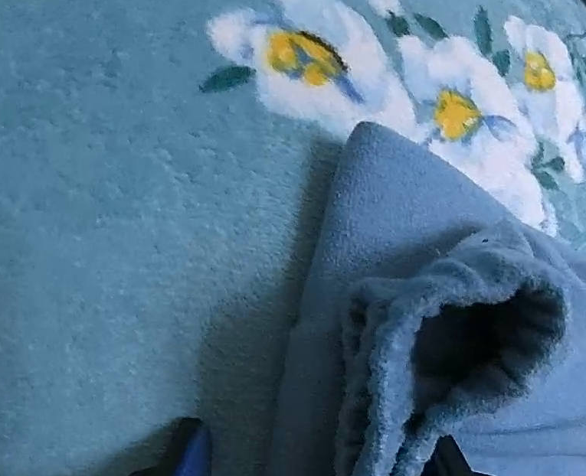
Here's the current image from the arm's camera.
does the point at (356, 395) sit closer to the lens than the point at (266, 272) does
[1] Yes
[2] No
1
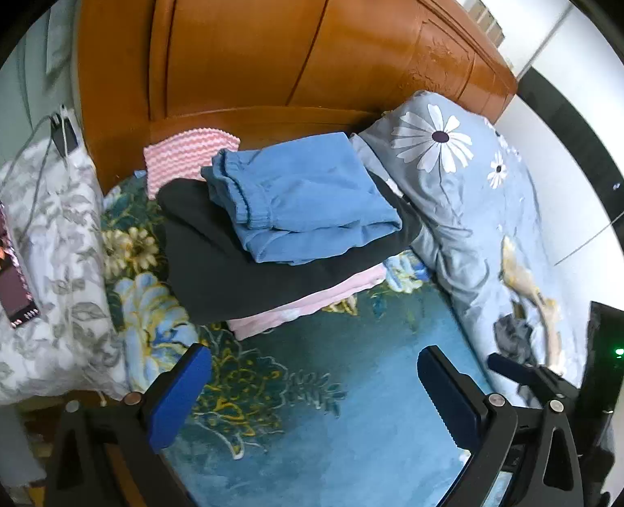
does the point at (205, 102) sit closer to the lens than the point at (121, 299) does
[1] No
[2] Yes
1
